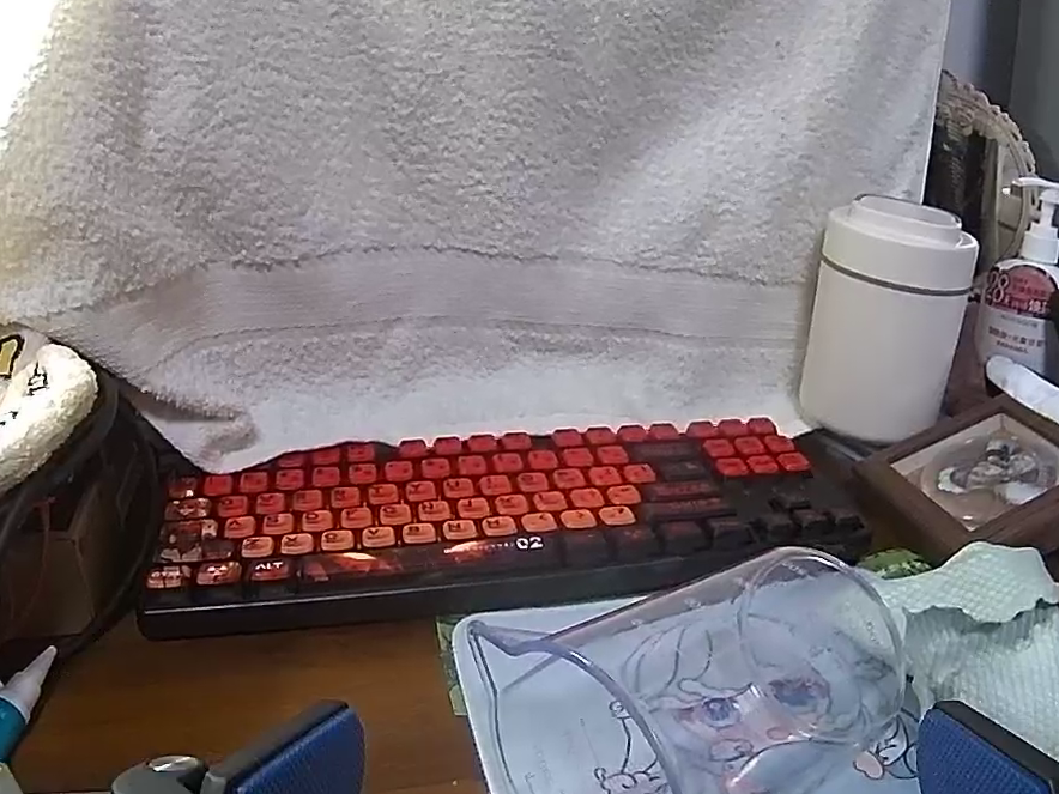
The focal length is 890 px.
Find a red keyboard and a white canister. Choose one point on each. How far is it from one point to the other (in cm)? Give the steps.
Red keyboard: at (416, 527), depth ≈ 38.4 cm
White canister: at (895, 262), depth ≈ 46.0 cm
Offset across the image ≈ 27.4 cm
Depth offset = 46.0 − 38.4 = 7.6 cm
Distance = √(offset across the image² + depth offset²) = √(27.4² + 7.6²) = 28.4 cm
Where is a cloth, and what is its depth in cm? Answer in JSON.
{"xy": [422, 68], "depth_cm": 38.5}
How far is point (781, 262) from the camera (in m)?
0.518
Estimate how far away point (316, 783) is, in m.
0.120
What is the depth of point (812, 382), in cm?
52.6
